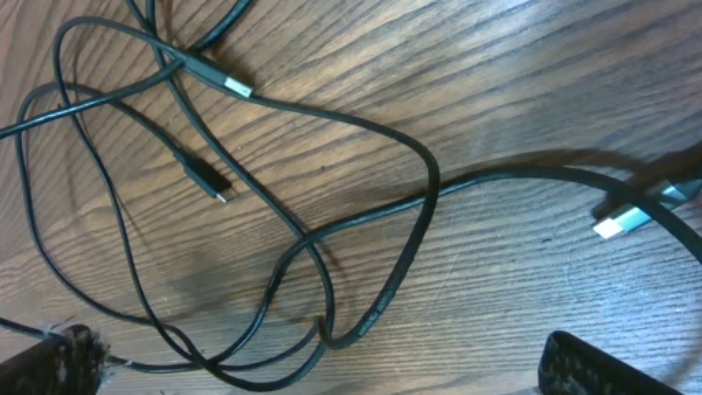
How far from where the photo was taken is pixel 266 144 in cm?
21.1

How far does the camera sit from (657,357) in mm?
171

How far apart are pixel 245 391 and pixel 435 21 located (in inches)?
10.60

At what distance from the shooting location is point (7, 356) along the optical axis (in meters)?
0.518

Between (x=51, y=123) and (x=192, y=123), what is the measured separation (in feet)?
0.439

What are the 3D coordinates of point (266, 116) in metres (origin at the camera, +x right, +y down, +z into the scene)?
(-0.040, -0.038, 0.205)

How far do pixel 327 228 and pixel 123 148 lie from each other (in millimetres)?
142

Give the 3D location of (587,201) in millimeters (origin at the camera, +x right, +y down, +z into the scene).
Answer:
(82, 1, 159)

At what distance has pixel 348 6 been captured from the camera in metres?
0.167

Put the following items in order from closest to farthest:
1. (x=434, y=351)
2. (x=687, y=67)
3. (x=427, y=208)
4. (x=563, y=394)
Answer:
1. (x=563, y=394)
2. (x=687, y=67)
3. (x=427, y=208)
4. (x=434, y=351)

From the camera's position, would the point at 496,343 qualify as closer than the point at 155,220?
Yes

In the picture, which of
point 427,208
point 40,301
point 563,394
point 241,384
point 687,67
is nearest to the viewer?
point 563,394

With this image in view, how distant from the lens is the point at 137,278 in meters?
0.306

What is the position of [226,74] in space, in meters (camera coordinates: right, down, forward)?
(-0.057, -0.057, 0.200)

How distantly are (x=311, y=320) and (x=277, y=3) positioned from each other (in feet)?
0.535

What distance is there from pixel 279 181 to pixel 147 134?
91 millimetres

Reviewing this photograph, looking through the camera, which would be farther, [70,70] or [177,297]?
[177,297]

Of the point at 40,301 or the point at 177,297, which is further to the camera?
the point at 40,301

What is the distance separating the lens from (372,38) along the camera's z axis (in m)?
0.169

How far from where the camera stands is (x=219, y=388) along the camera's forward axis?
0.321m

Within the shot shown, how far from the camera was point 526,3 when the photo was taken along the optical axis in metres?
0.142

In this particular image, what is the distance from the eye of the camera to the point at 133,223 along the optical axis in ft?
0.941

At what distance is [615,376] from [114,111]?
26.5cm
